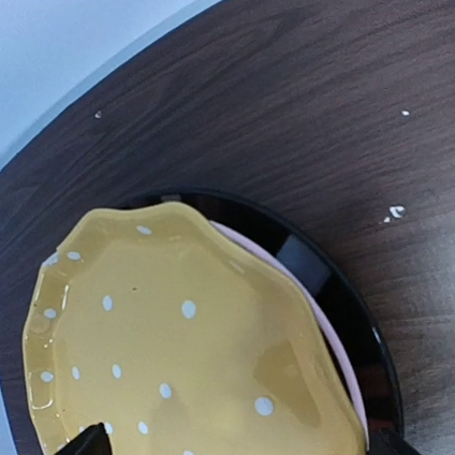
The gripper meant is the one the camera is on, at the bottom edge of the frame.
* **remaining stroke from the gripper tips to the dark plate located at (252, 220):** 0.079 meters
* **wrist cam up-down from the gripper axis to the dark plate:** Up 0.042 meters
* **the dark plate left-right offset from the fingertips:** Right 0.005 meters
